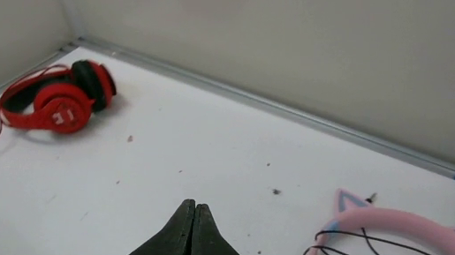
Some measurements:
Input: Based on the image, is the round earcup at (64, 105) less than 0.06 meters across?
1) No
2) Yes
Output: 1
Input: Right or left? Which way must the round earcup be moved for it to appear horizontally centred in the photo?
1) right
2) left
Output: 1
